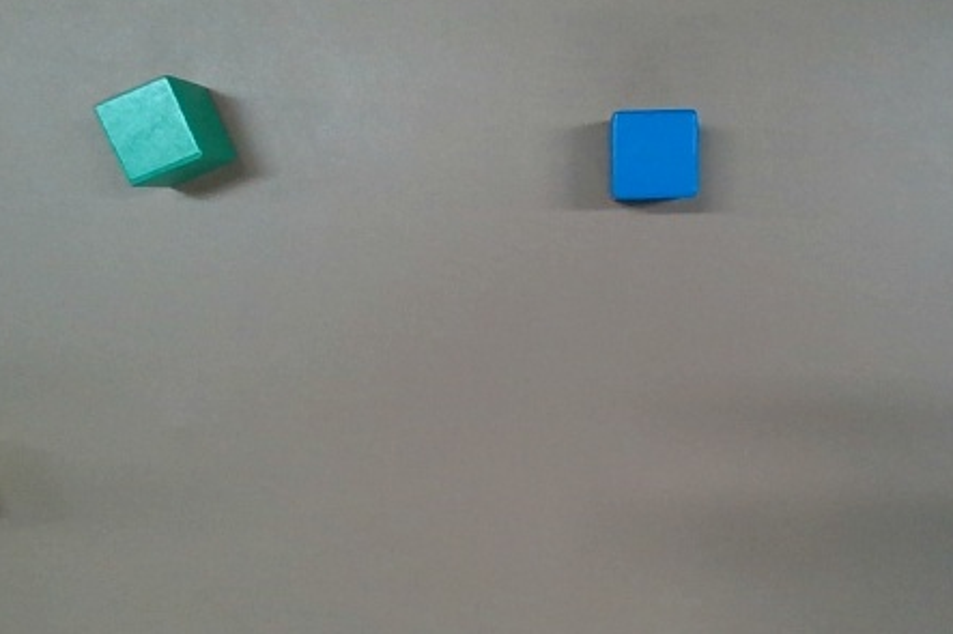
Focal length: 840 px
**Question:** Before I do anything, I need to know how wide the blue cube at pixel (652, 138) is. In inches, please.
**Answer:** 2.0

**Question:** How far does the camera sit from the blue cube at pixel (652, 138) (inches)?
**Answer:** 18.9

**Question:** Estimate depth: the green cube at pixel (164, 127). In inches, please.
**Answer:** 18.7

